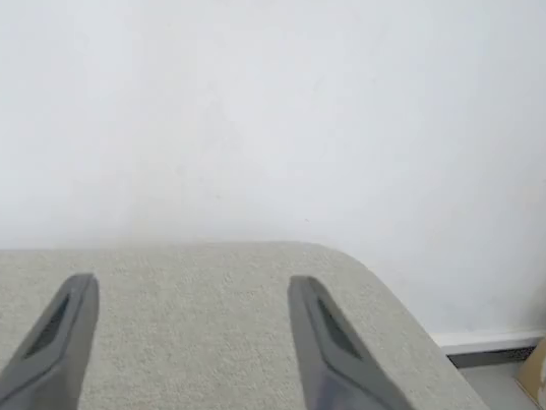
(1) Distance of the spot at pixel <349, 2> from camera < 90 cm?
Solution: Yes.
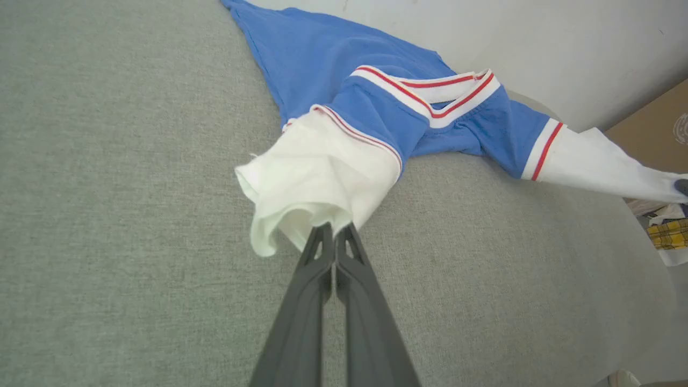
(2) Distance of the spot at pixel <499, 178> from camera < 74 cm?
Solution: Yes.
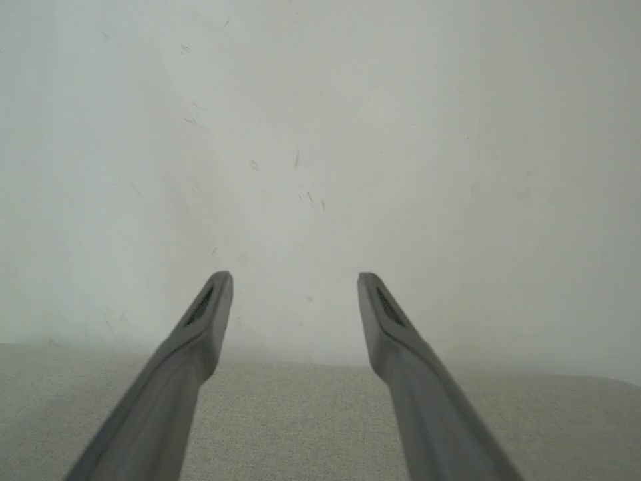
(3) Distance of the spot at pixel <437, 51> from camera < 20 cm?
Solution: No.
